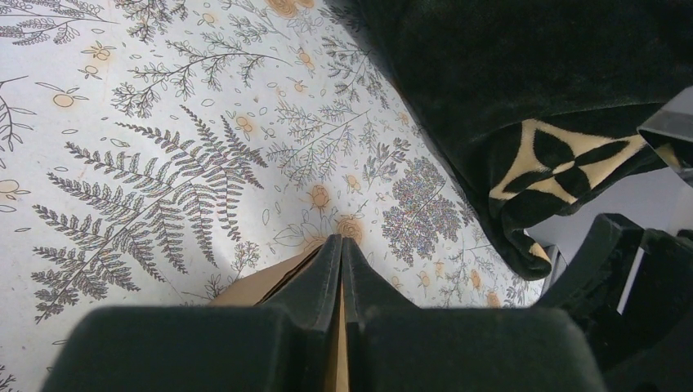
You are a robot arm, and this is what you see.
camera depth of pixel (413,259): 339 mm
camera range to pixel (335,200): 299 mm
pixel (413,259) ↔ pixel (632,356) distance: 216 mm
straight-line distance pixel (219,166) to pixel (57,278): 109 mm
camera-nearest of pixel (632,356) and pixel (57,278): Pixel (632,356)
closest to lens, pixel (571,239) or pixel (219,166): Pixel (219,166)
